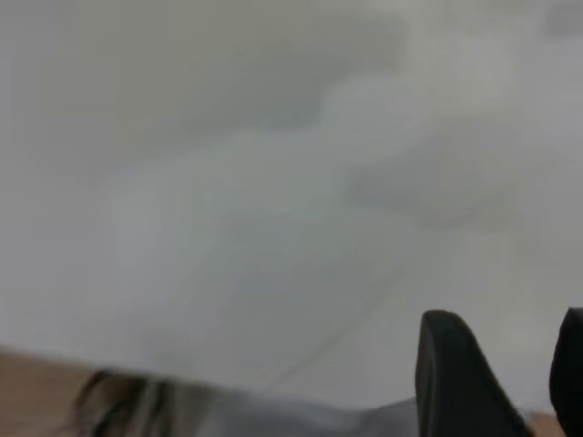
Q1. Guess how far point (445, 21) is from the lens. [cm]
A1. 24.2 centimeters.

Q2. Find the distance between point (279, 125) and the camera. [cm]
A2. 24.9 centimeters.

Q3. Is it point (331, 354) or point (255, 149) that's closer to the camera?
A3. Point (255, 149).

